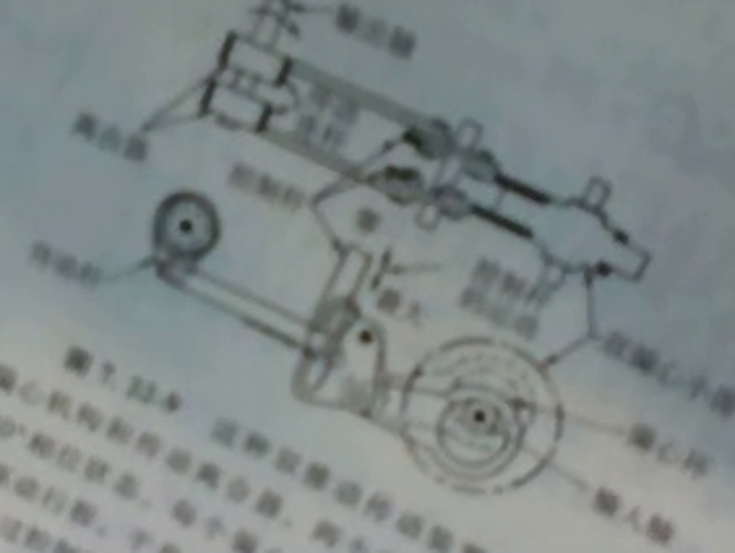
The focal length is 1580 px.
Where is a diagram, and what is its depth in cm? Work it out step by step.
Position in the image: (460, 272)
Edge pixels: (154, 115), (563, 356)
Apparent span = sqrt((563 - 154)**2 + (356 - 115)**2) = 475 px
Real span ~ 4.7 cm
Depth = focal length * real span / apparent span = 1580 * 4.7 / 475 = 15.6 cm
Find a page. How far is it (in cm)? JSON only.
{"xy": [222, 228], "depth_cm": 15.9}
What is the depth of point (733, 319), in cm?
14.9
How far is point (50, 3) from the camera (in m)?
0.16
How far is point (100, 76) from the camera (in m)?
0.16
